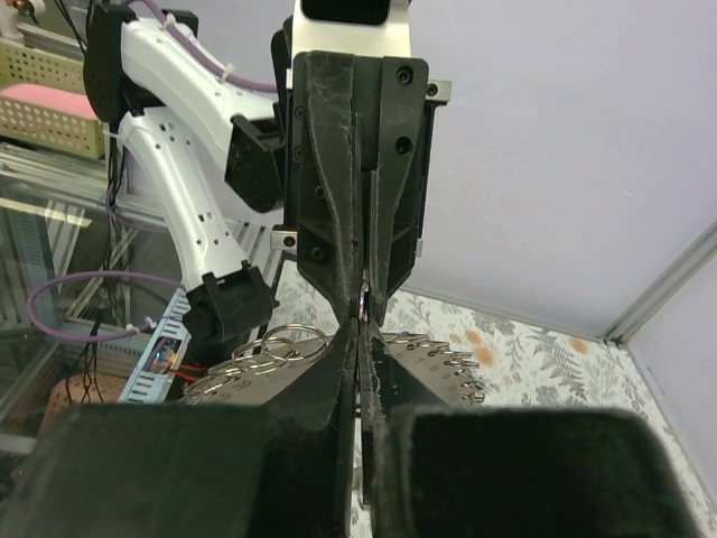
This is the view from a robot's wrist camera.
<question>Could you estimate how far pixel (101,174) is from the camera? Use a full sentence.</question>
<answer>Pixel (101,174) lies at roughly 77.4 cm from the camera.</answer>
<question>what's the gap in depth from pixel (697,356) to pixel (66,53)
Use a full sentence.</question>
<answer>Relative to pixel (697,356), pixel (66,53) is further back by 29.1 cm.</answer>
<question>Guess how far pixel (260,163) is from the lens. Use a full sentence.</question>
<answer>Pixel (260,163) sits 31.6 cm from the camera.</answer>
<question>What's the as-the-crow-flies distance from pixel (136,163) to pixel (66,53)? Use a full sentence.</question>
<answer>Taking depth into account, pixel (136,163) and pixel (66,53) are 57.8 cm apart.</answer>
